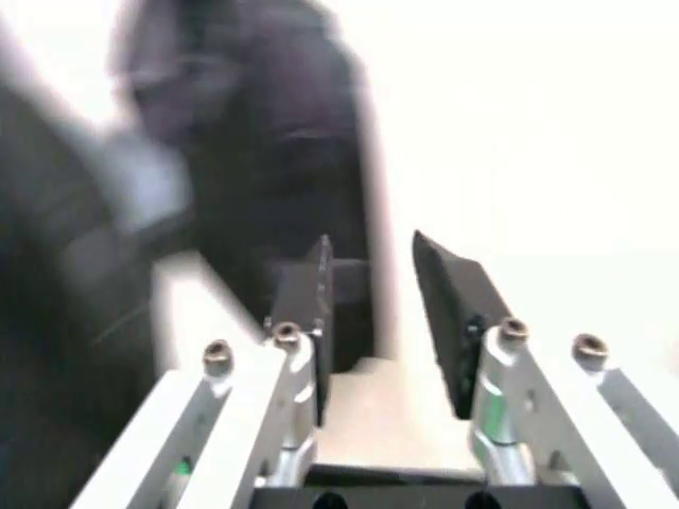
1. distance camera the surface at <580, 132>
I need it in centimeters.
33.5
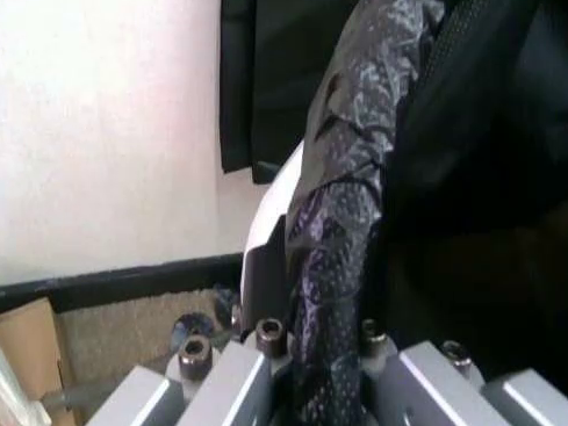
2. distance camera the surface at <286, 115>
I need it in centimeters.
37.0
